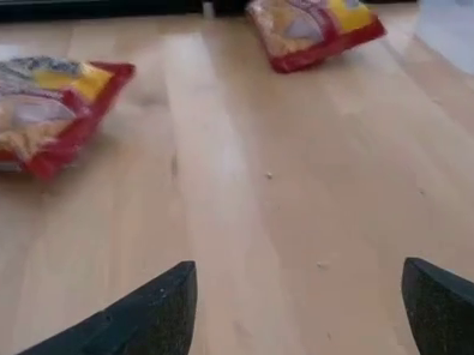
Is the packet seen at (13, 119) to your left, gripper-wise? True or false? true
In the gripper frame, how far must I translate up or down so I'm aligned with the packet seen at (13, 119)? 2.6 centimetres up
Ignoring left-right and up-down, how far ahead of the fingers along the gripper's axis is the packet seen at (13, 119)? 15.1 centimetres
